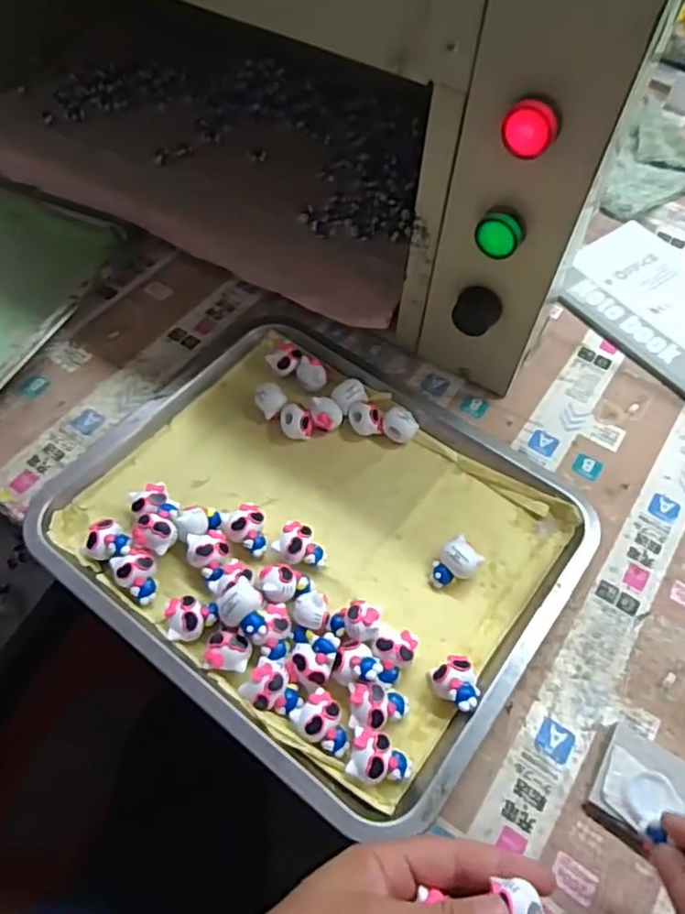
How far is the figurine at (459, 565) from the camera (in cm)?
41.4
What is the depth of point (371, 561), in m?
0.412
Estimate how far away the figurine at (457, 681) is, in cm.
36.6
